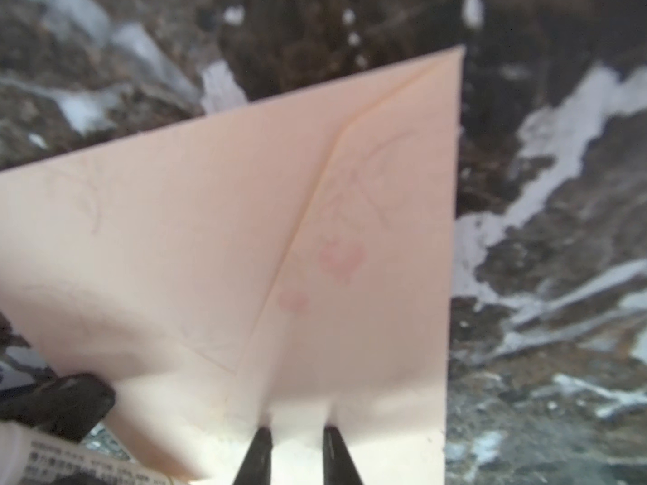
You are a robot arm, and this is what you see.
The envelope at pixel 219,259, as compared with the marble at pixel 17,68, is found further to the right in the image.
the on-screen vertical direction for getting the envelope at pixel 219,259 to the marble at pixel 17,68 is up
